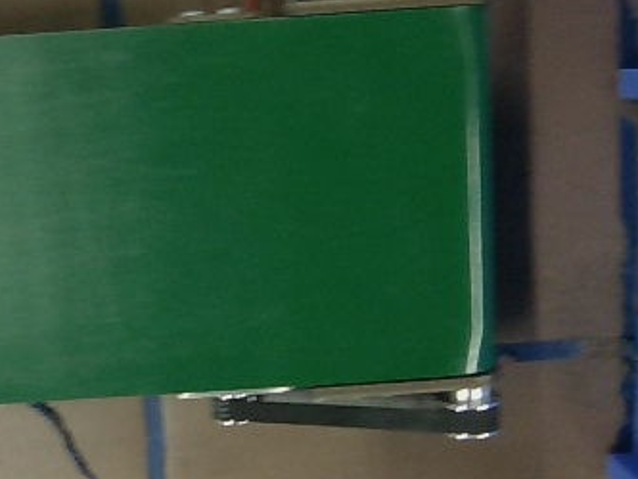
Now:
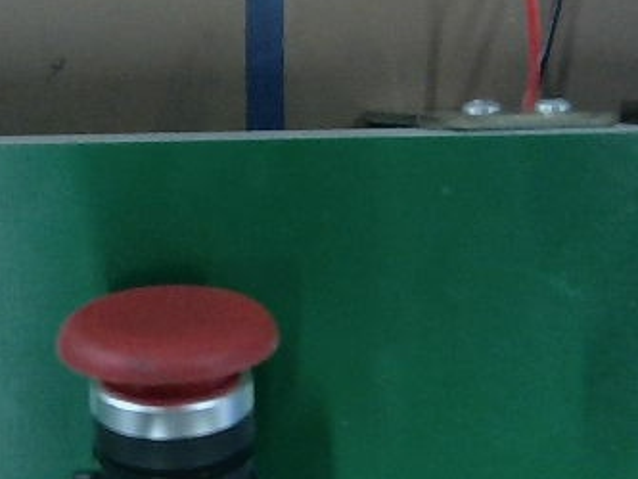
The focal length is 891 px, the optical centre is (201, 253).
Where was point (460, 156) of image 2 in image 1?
[171, 35]
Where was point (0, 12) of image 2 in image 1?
out of view
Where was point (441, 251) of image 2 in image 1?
[168, 85]
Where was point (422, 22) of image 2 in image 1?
out of view
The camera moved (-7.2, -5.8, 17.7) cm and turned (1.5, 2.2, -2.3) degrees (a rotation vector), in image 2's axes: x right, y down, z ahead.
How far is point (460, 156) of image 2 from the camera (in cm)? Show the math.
Match in image 1: (171, 35)
Lens distortion: small
With the camera's turn undone = (171, 35) rotated by (-1.5, -2.2, 2.3) degrees = (145, 57)
Shift in x = 145 - 460 = -315 px
Pixels from centre = 145 - 201 = -56 px
Depth = (focal length * move right - pixels from centre * move ahead) / shift = (891 * (-7.2) - (-56) * 17.7) / (-315) = (-6415.2 - (-991.2)) / (-315) = -5424 / (-315) = 17.2 cm
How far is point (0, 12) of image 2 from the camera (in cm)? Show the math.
Match in image 1: out of view, so can't triangulate
Depth: about 23.7 cm
